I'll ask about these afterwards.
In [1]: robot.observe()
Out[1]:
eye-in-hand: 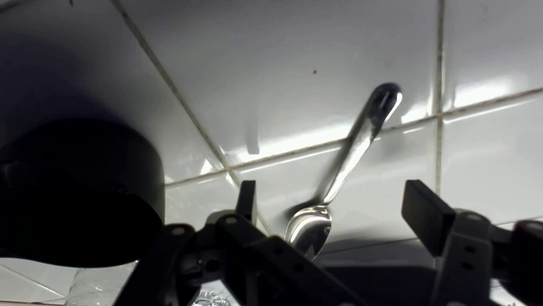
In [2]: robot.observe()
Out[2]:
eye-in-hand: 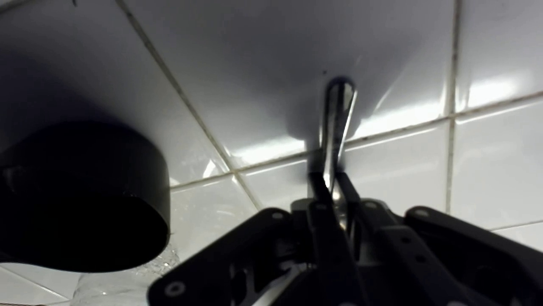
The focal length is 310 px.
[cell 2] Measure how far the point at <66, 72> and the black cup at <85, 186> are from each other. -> My estimate is 77 millimetres.
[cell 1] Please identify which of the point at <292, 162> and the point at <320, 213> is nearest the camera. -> I'd say the point at <292, 162>.
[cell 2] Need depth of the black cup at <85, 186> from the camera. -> Around 178 millimetres.
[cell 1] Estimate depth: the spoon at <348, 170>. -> Maybe 172 millimetres.
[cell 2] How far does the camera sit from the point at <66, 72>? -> 126 millimetres or so.
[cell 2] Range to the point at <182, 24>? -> I'd estimate 112 millimetres.
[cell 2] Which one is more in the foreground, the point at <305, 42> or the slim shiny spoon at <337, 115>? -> The point at <305, 42> is closer to the camera.
